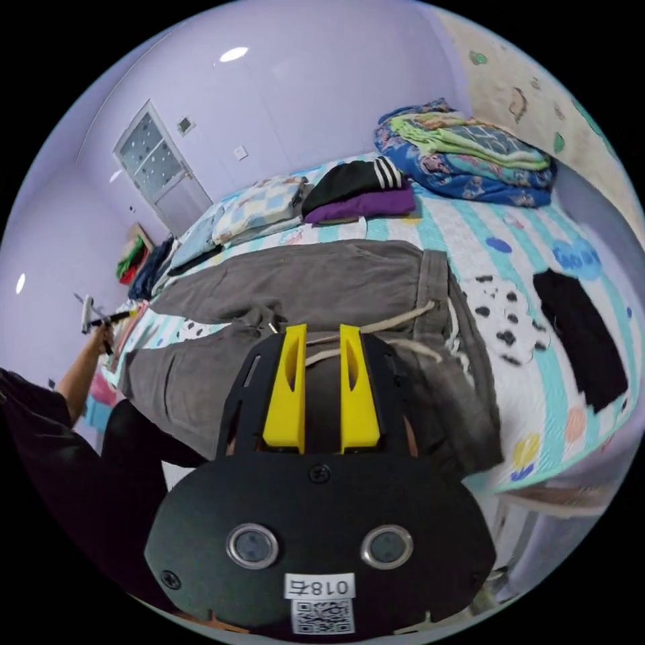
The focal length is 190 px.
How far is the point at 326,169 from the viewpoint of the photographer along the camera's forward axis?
854 mm

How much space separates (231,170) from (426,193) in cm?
145.6

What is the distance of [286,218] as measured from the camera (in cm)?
51.7

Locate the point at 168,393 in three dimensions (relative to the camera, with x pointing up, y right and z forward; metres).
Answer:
(-0.147, -0.364, 0.333)

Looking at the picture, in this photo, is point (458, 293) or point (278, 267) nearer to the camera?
point (458, 293)

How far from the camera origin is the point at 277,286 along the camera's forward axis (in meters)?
0.386

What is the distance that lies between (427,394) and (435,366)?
37 millimetres

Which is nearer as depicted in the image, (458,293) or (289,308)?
(458,293)

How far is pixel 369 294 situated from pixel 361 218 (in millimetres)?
283

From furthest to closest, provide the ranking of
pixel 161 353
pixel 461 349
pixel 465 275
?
pixel 161 353, pixel 465 275, pixel 461 349

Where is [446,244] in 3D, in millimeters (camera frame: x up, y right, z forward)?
(184, 261, 336)

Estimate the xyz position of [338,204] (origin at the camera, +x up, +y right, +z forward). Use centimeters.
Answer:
(33.7, 3.6, 44.6)

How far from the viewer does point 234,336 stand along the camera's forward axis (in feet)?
1.097

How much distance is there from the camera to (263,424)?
2.49 inches

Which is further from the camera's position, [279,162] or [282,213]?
[279,162]

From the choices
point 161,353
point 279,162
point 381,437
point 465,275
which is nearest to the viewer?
point 381,437

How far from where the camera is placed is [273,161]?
3.307ft

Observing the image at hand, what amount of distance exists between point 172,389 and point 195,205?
6.128ft

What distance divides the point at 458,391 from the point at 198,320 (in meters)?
0.569

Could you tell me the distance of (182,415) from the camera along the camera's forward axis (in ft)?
0.979

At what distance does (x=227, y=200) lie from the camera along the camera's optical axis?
1134mm

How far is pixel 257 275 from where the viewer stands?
1.416 ft

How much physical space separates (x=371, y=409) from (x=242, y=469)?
0.051 metres
